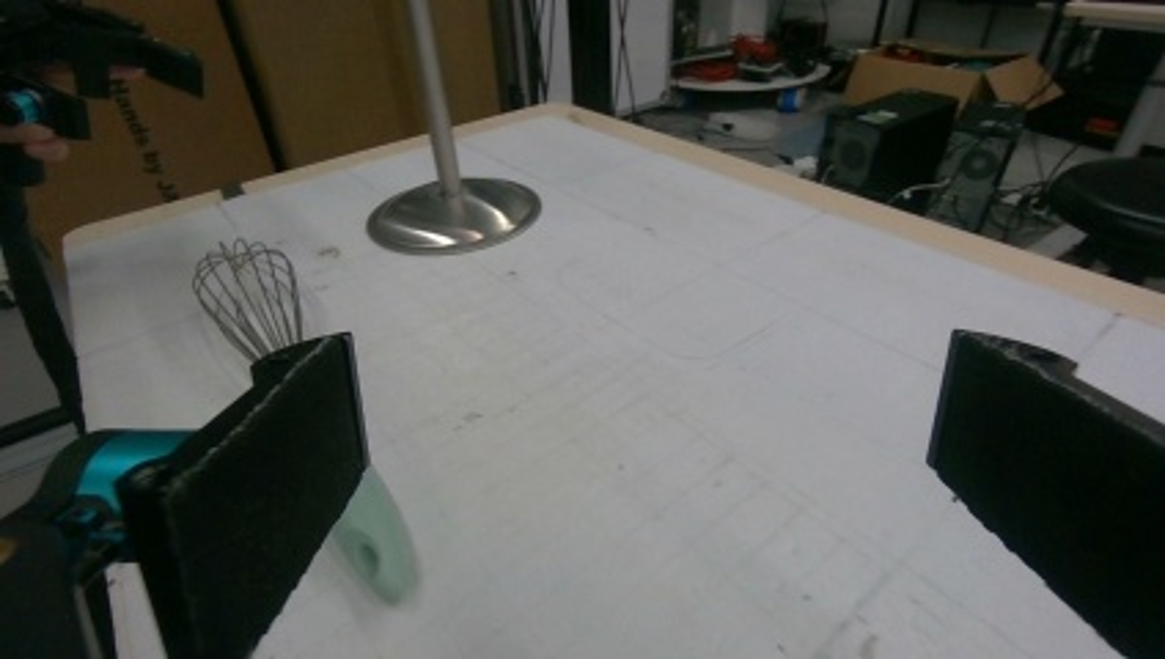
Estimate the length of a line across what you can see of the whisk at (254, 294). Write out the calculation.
True size ≈ 6.1 cm
Opposite edges: (212, 315), (294, 275)
Size in pixels = √((294 - 212)² + (315 - 275)²) = 91 px
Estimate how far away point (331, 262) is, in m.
0.455
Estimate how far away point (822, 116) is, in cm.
263.4
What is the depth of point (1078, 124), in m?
2.204
